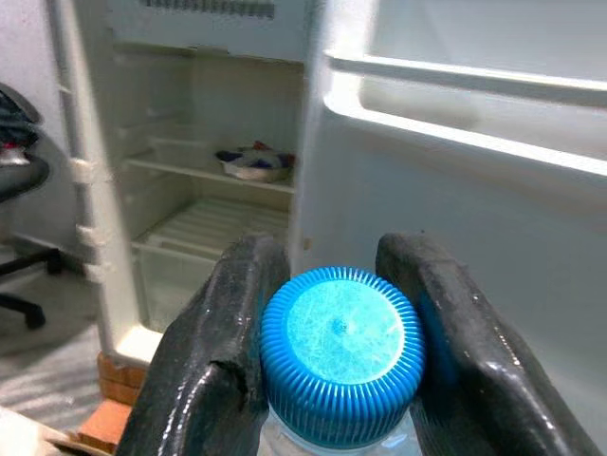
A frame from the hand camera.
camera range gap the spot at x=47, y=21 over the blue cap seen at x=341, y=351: 501 millimetres.
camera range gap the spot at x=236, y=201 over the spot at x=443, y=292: 913 millimetres.
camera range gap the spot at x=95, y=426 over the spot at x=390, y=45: 497 millimetres.
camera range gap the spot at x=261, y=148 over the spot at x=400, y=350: 721 millimetres.
